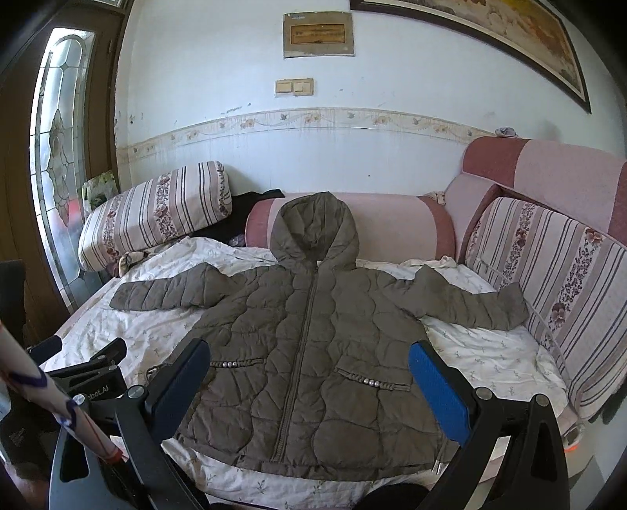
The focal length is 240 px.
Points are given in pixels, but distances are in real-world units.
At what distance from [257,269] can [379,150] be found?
2.507 ft

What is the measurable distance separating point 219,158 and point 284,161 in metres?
0.33

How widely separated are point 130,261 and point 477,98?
5.905ft

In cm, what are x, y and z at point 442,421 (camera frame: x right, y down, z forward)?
(5.1, 5.8, 6.9)

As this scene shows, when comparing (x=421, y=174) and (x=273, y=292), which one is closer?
(x=273, y=292)

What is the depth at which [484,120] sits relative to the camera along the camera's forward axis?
819 mm

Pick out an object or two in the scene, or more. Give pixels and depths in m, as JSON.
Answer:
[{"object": "olive-brown quilted jacket", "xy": [314, 352], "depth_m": 0.449}]

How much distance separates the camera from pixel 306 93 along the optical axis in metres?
0.89

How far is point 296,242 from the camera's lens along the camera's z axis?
78.9 cm

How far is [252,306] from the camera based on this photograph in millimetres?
586

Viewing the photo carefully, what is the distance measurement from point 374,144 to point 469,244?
60.6 centimetres

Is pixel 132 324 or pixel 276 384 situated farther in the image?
pixel 132 324

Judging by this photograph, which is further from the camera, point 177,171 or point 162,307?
point 177,171

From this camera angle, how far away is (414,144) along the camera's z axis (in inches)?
37.16

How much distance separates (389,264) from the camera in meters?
0.84

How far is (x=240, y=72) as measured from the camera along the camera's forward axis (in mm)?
841

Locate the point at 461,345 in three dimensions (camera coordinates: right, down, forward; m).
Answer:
(0.355, 0.175, 0.464)

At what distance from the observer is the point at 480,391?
6.3 cm
